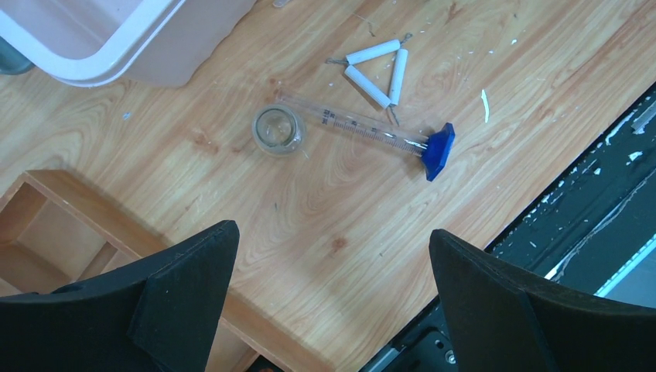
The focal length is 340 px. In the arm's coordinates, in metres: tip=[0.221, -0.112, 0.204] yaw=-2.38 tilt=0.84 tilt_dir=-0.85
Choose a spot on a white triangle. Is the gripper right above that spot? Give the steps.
White triangle: pixel (377, 66)
Spot straight below the gripper: (327, 201)
Error right in the image ≈ 0.048 m
Error up in the image ≈ 0.136 m
Image right, in the arm's axes = (cos(yaw), sin(yaw)) = (cos(-2.38), sin(-2.38)) = (-0.724, -0.690)
Image up, in the arm's axes = (-sin(yaw), cos(yaw)) = (0.690, -0.724)
Move = error right × image right + error up × image up = 0.048 × (-0.724, -0.690) + 0.136 × (0.690, -0.724) = (0.059, -0.132) m
New position = tip + move = (0.221, -0.112) + (0.059, -0.132) = (0.280, -0.244) m
Length of the move = √(0.059² + (-0.132)²) = 0.145 m
Lined up (within 0.02 m)? 0.145 ≥ 0.02, so no
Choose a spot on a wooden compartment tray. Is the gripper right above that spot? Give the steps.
Wooden compartment tray: pixel (46, 232)
Spot straight below the gripper: (327, 201)
Error right in the image ≈ -0.279 m
Error up in the image ≈ -0.036 m
Image right, in the arm's axes = (cos(yaw), sin(yaw)) = (cos(-2.38), sin(-2.38)) = (-0.724, -0.690)
Image up, in the arm's axes = (-sin(yaw), cos(yaw)) = (0.690, -0.724)
Move = error right × image right + error up × image up = -0.279 × (-0.724, -0.690) + (-0.036) × (0.690, -0.724) = (0.177, 0.219) m
New position = tip + move = (0.221, -0.112) + (0.177, 0.219) = (0.398, 0.107) m
Length of the move = √(0.177² + 0.219²) = 0.282 m
Lined up (within 0.02 m)? 0.282 ≥ 0.02, so no
